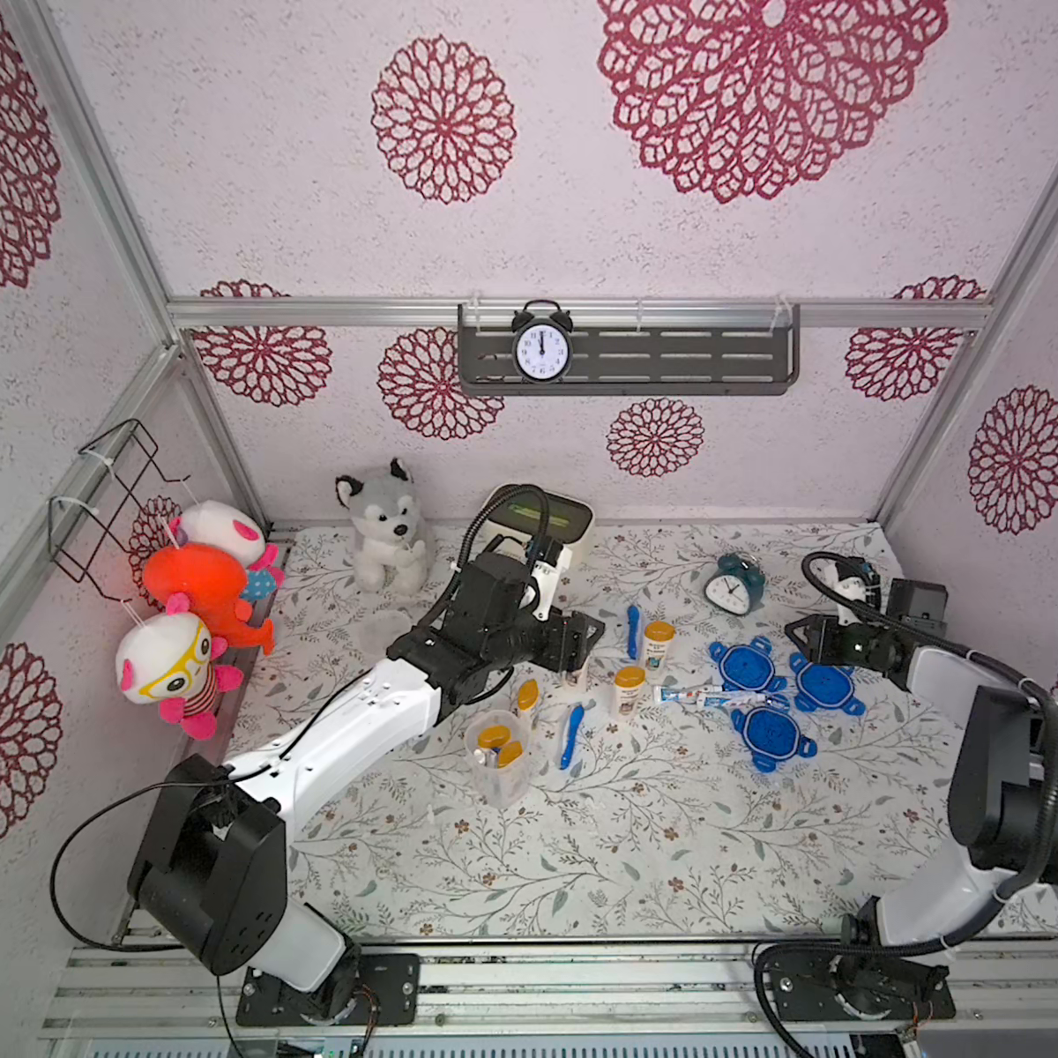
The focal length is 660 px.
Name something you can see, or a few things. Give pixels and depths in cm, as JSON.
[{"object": "grey husky plush toy", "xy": [391, 542], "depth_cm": 101.7}, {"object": "orange red plush toy", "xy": [209, 576], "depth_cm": 90.7}, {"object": "green teal alarm clock", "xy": [736, 586], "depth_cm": 107.0}, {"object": "white plush with glasses", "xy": [167, 657], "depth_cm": 81.7}, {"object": "white pink plush", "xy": [211, 523], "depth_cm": 95.7}]
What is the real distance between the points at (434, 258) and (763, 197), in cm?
44.2
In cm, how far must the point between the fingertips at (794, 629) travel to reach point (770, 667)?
8.7
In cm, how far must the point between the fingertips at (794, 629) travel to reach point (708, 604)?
16.8
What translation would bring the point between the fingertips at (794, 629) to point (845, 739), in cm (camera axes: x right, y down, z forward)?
6.9, 15.9, -1.5
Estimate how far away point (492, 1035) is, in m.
0.73
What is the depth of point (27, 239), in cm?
71.3
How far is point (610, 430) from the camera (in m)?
1.14
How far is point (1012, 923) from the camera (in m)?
0.81
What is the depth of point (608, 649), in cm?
106.8
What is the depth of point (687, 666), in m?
1.05
